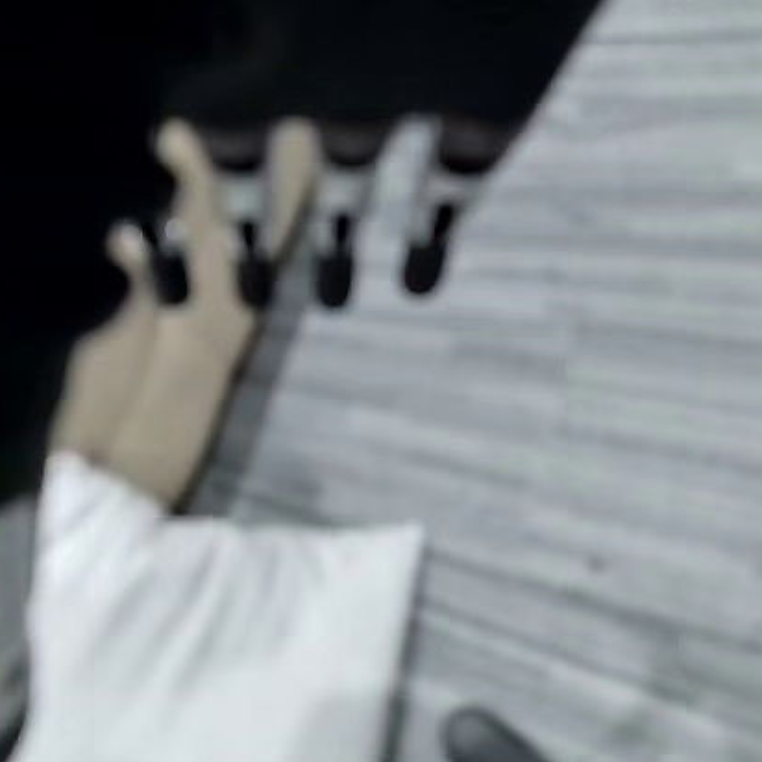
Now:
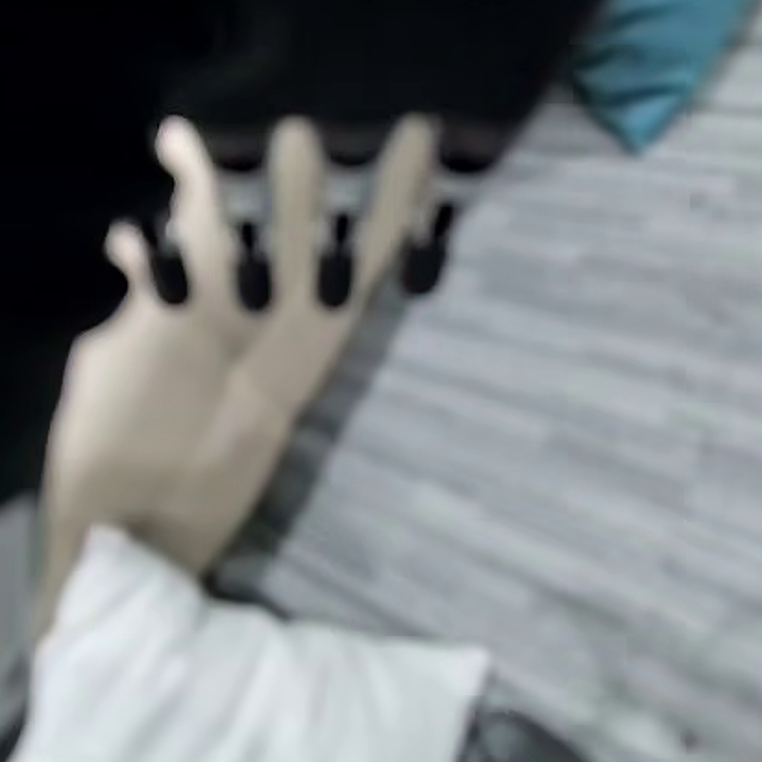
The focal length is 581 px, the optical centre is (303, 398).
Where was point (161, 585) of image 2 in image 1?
[122, 497]
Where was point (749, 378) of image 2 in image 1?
[610, 264]
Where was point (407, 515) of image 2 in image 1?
[344, 433]
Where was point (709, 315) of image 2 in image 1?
[572, 219]
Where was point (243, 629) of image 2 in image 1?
[199, 529]
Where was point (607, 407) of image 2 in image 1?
[498, 311]
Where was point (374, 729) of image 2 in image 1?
[324, 596]
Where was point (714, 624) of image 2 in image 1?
[604, 469]
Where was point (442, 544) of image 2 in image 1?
[376, 452]
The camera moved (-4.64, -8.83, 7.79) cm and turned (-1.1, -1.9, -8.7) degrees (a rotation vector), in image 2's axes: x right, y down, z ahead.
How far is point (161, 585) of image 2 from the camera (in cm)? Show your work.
Match in image 1: (122, 497)
Lens distortion: small
Without the rotation = (122, 497) rotated by (1.1, 1.9, 8.7) degrees = (131, 458)
Disparity in y = 458 - 585 = -127 px
Pixels from centre = 458 - 398 = 60 px
Depth = (focal length * move down - pixels from centre * move ahead) / disparity = (581 * (-8.83) - 60 * 7.79) / (-127) = (-5130.23 - 467.4) / (-127) = -5597.63 / (-127) = 44.1 cm
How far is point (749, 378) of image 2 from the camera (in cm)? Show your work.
Match in image 1: (610, 264)
Lens distortion: small
Without the rotation = (610, 264) rotated by (1.1, 1.9, 8.7) degrees = (654, 300)
Disparity in x = 654 - 749 = -95 px
Pixels from centre = 654 - 303 = 351 px
Depth = (focal length * move right - pixels from centre * move ahead) / disparity = (581 * (-4.64) - 351 * 7.79) / (-95) = (-2695.84 - 2734.29) / (-95) = -5430.13 / (-95) = 57.2 cm
